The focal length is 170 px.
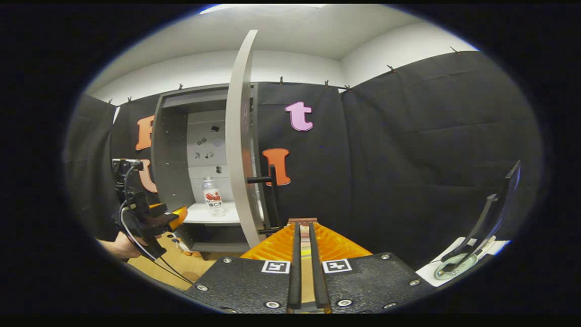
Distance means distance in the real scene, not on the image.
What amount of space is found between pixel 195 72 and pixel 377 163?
2.183 meters

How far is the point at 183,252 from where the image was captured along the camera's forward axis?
2.018 feet

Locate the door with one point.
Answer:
(241, 143)

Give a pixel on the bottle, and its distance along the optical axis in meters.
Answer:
(213, 196), 0.575 meters

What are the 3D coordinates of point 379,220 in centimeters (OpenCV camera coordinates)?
(66.4, 49.0, 101.2)

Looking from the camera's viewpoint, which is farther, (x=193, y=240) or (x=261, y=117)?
(x=261, y=117)

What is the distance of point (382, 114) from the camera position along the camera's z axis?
0.994 metres

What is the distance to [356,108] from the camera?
121.6 centimetres

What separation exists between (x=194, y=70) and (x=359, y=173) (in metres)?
2.192

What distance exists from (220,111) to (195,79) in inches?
45.76

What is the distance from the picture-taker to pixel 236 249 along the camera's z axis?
2.099 feet

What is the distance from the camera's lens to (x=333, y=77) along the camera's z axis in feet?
6.822

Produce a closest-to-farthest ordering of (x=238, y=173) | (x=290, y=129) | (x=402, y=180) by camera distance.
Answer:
(x=238, y=173), (x=402, y=180), (x=290, y=129)

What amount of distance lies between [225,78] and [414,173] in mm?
2045

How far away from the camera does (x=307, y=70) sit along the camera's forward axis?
1.981 meters

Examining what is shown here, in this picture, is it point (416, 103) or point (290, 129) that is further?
point (290, 129)

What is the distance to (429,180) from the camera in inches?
27.10

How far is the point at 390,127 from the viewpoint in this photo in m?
0.940

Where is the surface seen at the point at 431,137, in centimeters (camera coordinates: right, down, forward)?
(81.6, -17.0, 66.1)
